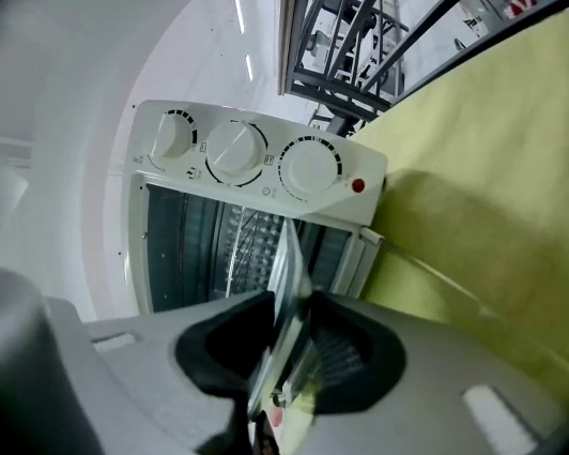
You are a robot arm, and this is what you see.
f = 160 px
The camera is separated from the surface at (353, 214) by 14 centimeters.
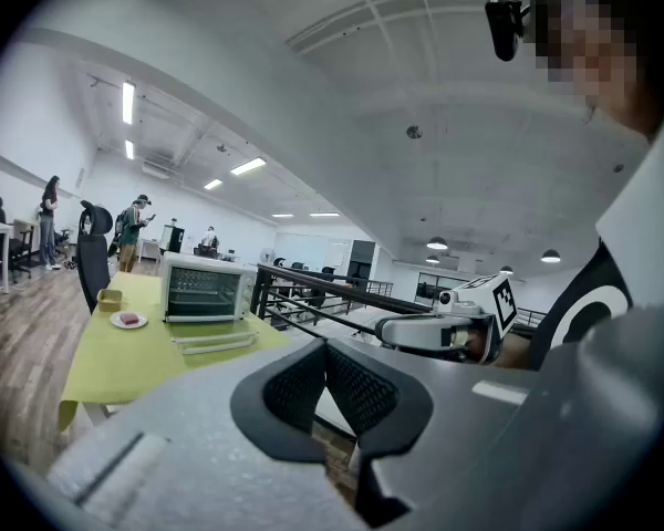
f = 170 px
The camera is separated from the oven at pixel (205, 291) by 65 centimeters.
